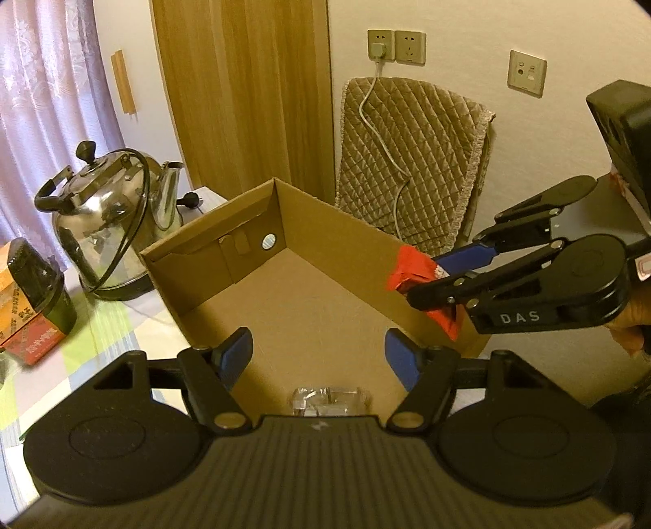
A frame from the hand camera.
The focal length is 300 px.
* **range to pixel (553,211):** 14.5 cm
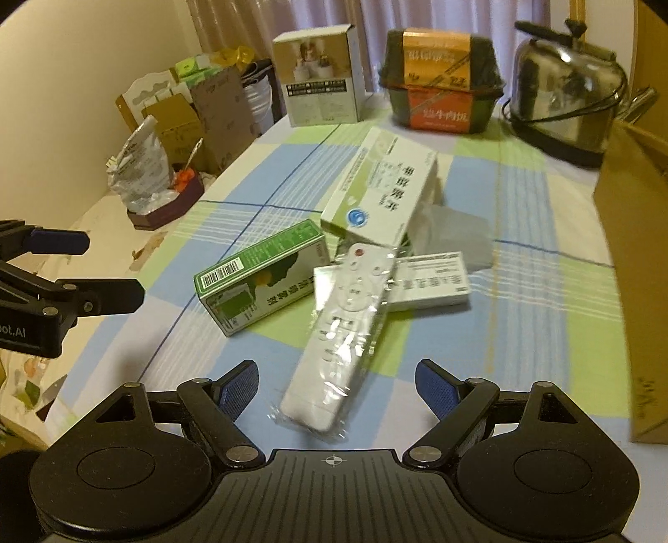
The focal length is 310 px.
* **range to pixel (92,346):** 28.7 cm
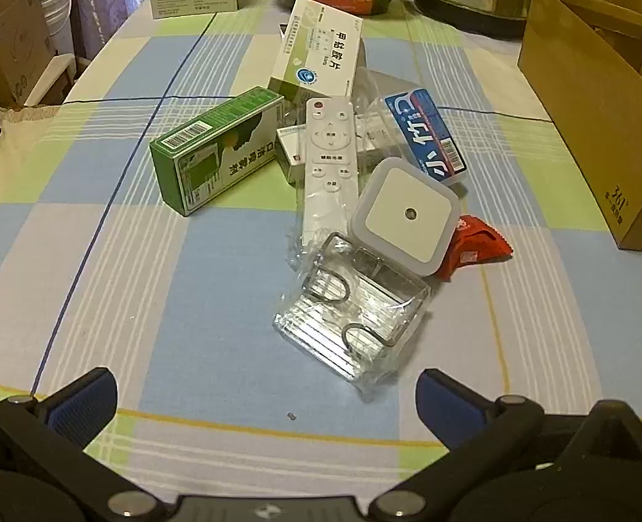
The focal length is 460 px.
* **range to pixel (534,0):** 46.5 cm
